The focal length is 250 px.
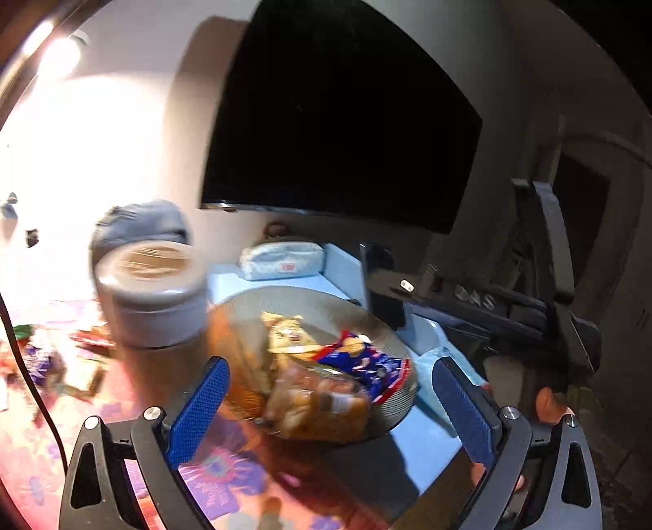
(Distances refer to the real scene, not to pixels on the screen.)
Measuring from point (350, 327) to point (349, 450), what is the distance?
203 millimetres

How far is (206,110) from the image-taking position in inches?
13.68

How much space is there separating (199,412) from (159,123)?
0.493m

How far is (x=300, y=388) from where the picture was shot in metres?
0.218

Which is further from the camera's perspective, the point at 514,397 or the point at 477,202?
the point at 477,202

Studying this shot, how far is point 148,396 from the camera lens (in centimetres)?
12.0

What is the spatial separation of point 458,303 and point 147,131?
528 millimetres

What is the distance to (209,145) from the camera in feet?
1.048

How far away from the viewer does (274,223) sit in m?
0.583

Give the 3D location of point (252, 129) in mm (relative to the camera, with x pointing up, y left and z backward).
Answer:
(264, 124, -345)

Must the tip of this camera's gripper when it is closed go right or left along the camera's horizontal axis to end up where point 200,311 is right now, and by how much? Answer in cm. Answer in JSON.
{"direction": "left", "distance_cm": 6.4}

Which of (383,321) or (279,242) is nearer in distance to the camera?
(383,321)

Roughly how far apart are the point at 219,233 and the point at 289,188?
0.192 m

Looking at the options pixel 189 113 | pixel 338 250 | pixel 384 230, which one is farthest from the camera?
pixel 384 230

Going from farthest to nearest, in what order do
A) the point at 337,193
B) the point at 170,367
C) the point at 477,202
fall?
the point at 477,202 → the point at 337,193 → the point at 170,367

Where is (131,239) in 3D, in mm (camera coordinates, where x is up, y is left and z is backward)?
(33, 133, -130)

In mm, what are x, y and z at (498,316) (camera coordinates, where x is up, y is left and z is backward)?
(-14, -89, -108)

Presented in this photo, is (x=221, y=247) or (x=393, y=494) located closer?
(x=393, y=494)

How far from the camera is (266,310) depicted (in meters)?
0.383

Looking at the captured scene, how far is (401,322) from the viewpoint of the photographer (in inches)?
16.69

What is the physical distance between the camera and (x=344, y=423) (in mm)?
208

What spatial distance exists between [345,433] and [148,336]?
188 mm

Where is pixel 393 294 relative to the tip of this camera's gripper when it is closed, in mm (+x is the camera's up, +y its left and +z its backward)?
(30, -48, -48)

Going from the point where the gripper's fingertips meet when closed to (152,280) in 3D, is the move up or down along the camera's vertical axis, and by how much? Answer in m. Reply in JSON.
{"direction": "up", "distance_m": 0.039}

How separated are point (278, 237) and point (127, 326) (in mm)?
475

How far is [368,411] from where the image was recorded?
22.2cm

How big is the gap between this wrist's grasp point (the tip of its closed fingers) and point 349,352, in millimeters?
166
